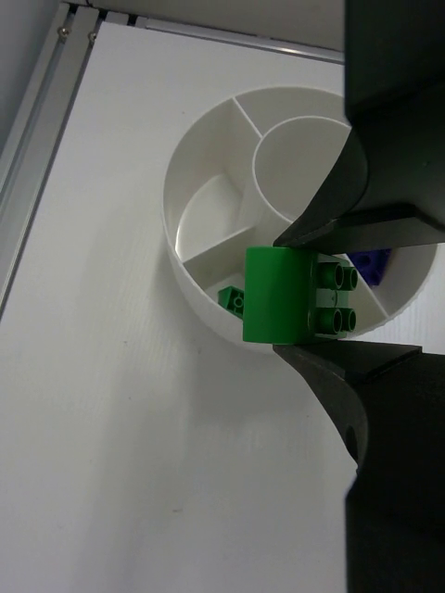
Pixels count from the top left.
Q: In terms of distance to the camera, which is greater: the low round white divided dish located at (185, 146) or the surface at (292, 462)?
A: surface at (292, 462)
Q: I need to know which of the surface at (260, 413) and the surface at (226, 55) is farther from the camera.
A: surface at (226, 55)
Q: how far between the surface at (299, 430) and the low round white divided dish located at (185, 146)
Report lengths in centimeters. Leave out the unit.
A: 19.3
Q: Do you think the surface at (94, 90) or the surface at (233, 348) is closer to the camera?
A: surface at (233, 348)
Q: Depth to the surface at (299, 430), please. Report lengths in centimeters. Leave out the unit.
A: 24.5
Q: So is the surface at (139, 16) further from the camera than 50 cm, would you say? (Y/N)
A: N.
